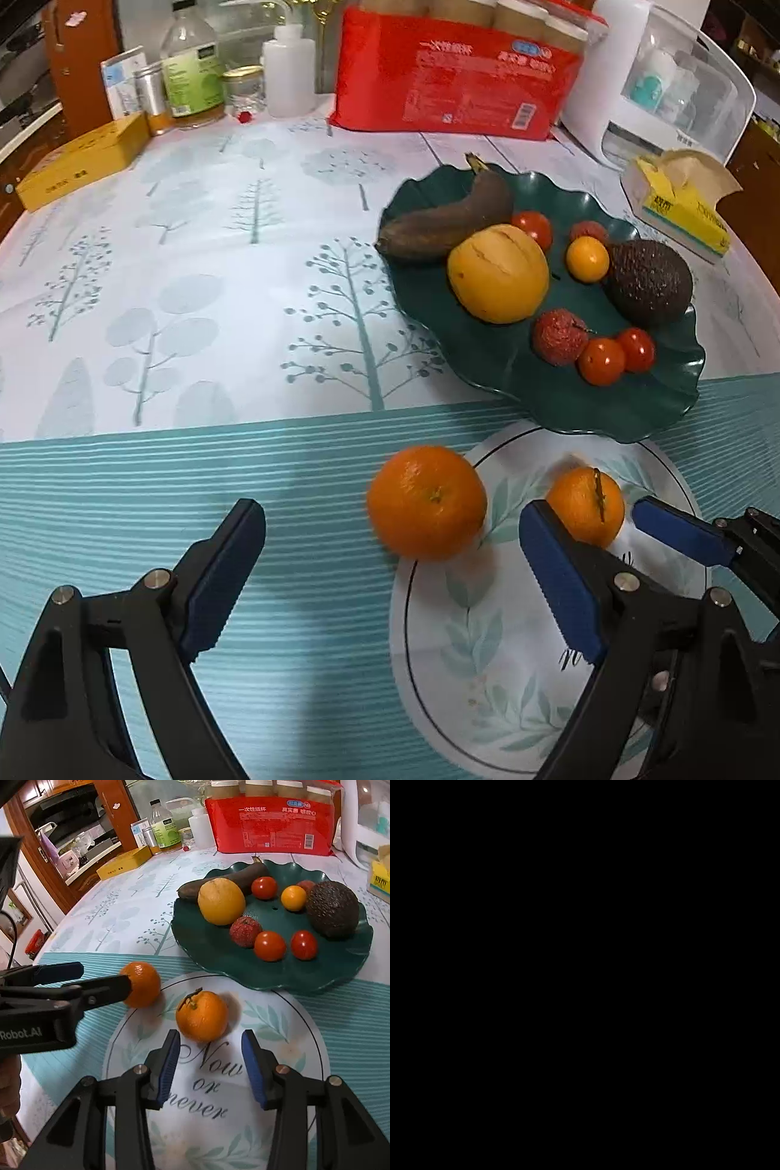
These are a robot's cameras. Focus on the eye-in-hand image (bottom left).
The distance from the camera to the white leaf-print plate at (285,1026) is 14 centimeters.
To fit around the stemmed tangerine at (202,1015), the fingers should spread 4 centimeters.
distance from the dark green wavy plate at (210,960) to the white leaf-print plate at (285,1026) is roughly 9 centimeters
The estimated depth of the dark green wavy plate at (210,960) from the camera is 16 centimeters.
